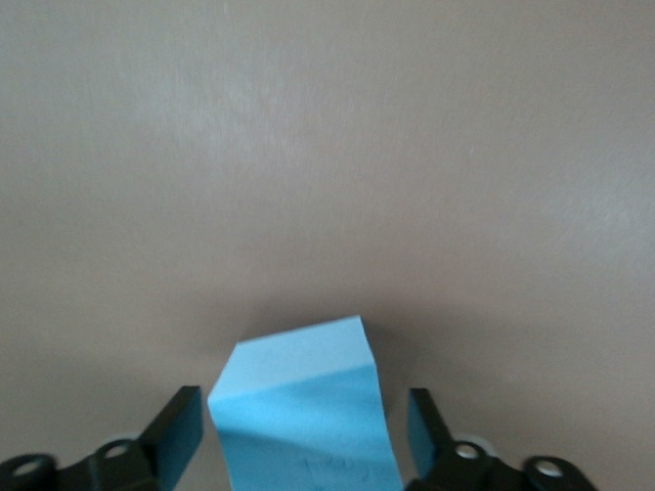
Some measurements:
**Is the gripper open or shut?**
The gripper is open.

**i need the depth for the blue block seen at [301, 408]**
around 13.9 cm

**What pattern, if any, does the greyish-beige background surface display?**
Plain, with a soft sheen

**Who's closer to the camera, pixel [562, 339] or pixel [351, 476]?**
pixel [351, 476]

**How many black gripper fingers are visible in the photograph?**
Two black gripper fingers are visible.

